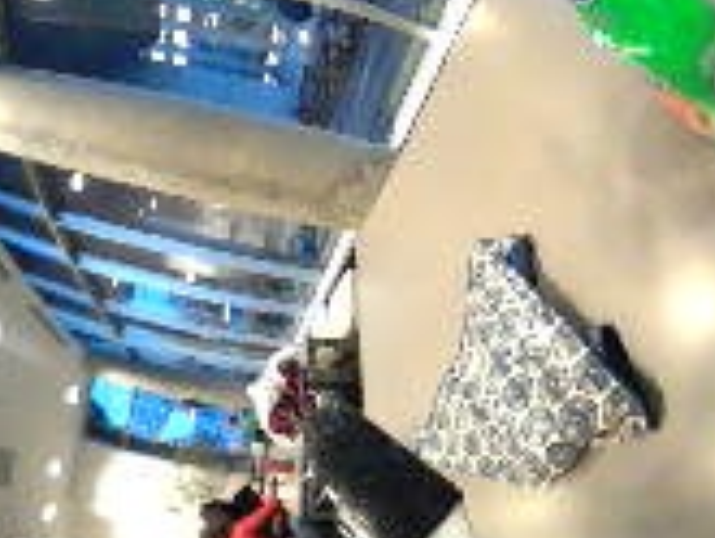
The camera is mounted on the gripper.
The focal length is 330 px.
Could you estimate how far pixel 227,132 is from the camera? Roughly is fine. About 1.5 m.
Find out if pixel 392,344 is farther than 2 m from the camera no
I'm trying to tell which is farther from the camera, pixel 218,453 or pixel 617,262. Looks like pixel 218,453.
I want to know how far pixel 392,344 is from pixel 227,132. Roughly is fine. Roughly 1.4 m in a straight line.
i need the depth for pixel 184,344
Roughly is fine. Looks like 5.3 m.
